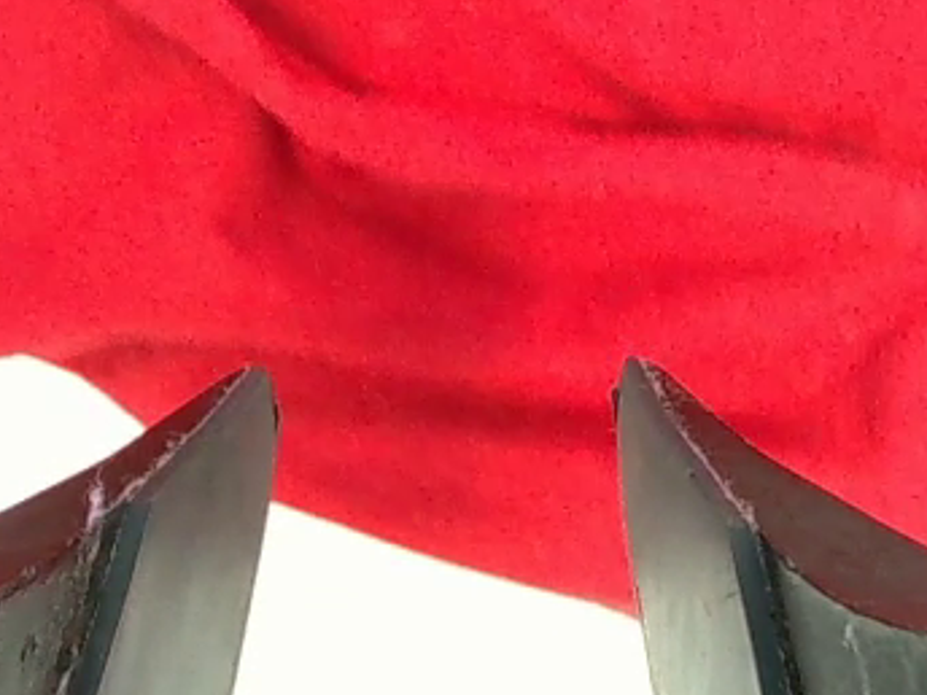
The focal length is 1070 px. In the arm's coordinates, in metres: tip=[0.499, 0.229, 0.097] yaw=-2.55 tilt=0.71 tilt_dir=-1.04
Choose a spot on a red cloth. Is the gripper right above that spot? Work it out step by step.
Red cloth: pixel (432, 6)
Going straight down, the gripper lands at: (440, 300)
Offset right in the image: about -0.001 m
Offset up in the image: about 0.055 m
Image right, in the arm's axes = (cos(yaw), sin(yaw)) = (cos(-2.55), sin(-2.55)) = (-0.830, -0.558)
Image up, in the arm's axes = (-sin(yaw), cos(yaw)) = (0.558, -0.830)
Move = offset right * image right + offset up * image up = -0.001 * (-0.830, -0.558) + 0.055 * (0.558, -0.830) = (0.032, -0.045) m
Target = tip + move = (0.499, 0.229) + (0.032, -0.045) = (0.531, 0.184) m
Length of the move = sqrt(0.032^2 + (-0.045)^2) = 0.055 m
Lined up (within 0.02 m)? 0.055 >= 0.02, so no
